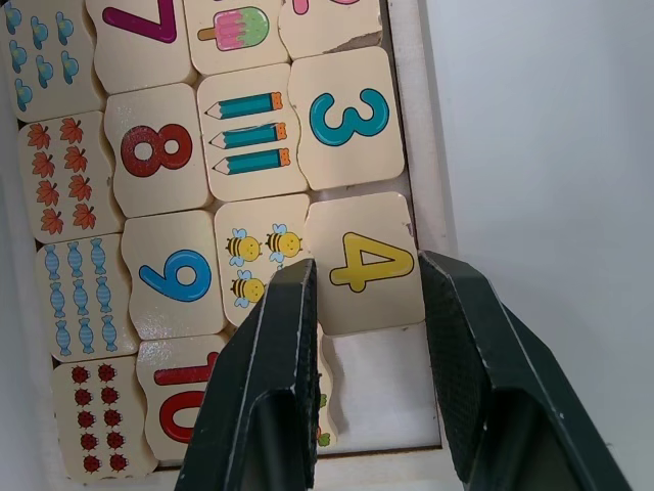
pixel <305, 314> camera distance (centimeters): 7.5
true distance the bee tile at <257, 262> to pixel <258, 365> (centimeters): 4.9
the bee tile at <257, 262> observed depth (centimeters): 11.1
